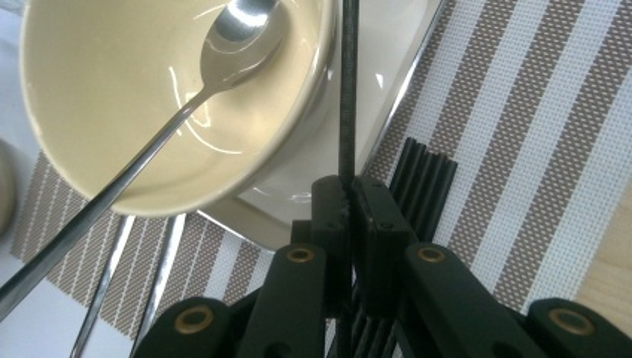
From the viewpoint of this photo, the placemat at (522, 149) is 131 mm away.
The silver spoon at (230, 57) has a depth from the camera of 138 mm.
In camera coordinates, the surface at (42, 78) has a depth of 122 mm.
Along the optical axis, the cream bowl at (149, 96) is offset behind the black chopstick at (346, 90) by 55 mm.
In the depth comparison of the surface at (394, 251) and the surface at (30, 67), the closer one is the surface at (394, 251).
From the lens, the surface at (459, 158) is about 137 mm away.
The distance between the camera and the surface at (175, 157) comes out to 147 mm.
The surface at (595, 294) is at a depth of 137 mm.
